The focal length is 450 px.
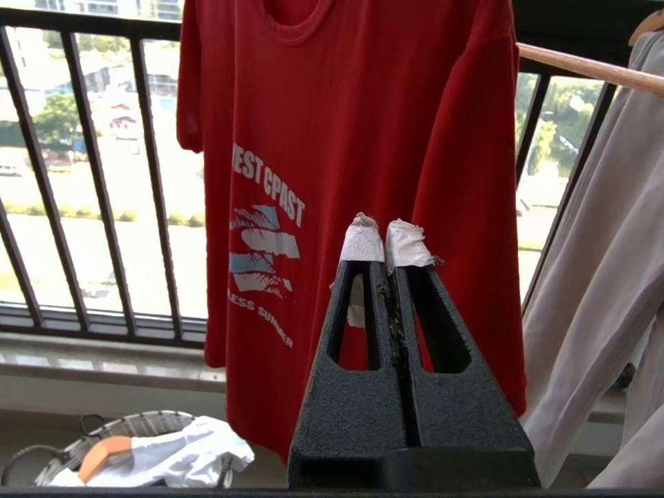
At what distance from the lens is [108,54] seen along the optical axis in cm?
90.6

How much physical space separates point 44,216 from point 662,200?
1240 millimetres

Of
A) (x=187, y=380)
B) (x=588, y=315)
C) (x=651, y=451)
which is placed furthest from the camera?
(x=187, y=380)

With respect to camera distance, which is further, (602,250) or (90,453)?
(90,453)

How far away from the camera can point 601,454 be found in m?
1.284

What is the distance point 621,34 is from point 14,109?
119.8 cm

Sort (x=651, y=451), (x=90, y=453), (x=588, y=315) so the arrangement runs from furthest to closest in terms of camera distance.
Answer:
1. (x=90, y=453)
2. (x=588, y=315)
3. (x=651, y=451)

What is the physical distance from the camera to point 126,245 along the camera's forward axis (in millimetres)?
1156

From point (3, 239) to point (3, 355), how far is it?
34.2 cm

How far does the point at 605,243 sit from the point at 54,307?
1365 millimetres

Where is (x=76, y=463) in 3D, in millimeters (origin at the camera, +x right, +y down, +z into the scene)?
(-537, 451, 955)

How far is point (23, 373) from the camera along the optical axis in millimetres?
1237

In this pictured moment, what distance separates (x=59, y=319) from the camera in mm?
1278

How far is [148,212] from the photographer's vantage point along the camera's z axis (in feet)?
3.584

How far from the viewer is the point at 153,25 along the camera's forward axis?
0.836 meters

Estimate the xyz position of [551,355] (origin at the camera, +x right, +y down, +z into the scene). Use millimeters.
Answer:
(310, 151, 620)

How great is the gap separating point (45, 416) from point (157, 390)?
16.19 inches

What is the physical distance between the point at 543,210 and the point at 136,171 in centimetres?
92.7

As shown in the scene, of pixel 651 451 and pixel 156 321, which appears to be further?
pixel 156 321

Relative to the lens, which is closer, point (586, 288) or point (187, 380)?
point (586, 288)

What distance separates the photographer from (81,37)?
2.913 ft

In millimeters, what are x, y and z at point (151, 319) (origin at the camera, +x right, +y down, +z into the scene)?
(-505, 198, 1276)

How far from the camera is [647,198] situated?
0.433m
